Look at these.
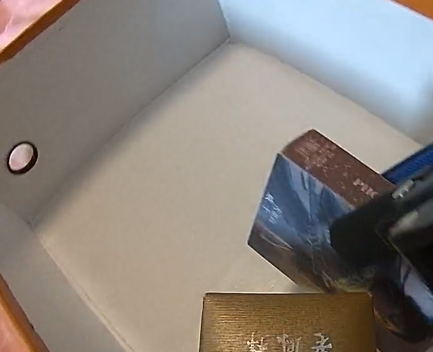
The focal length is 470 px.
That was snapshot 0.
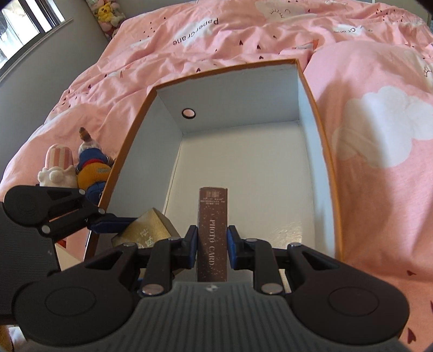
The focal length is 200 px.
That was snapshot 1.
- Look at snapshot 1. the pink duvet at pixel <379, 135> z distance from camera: 14.9 cm
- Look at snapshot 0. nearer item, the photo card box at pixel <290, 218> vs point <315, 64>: the photo card box at pixel <290, 218>
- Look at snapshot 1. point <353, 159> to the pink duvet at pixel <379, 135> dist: 4.0 cm
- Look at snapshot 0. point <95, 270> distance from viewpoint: 28.3 cm
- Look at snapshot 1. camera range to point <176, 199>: 30.5 cm
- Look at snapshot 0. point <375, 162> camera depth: 27.1 cm
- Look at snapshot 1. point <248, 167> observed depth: 28.7 cm
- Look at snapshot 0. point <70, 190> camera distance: 32.0 cm
